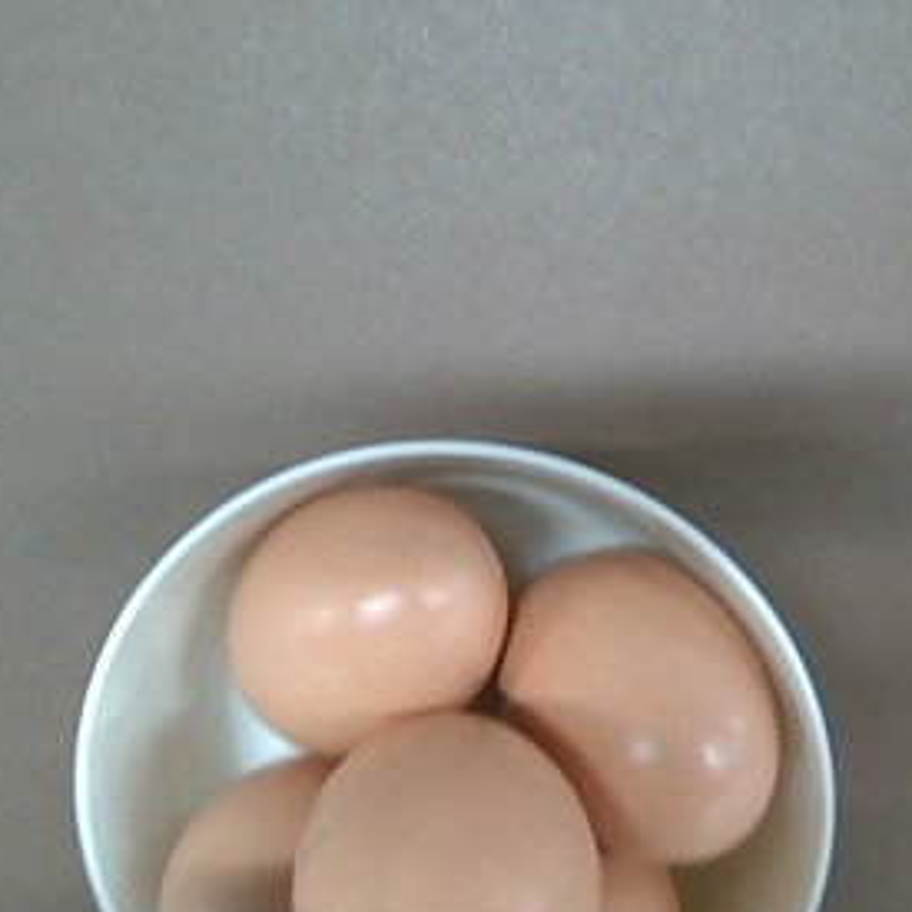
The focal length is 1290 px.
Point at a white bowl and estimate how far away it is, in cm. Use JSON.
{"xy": [167, 737], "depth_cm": 22.0}
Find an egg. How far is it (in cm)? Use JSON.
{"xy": [373, 598], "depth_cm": 19.4}
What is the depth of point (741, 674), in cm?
19.9
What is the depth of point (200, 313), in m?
0.229
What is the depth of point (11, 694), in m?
0.247
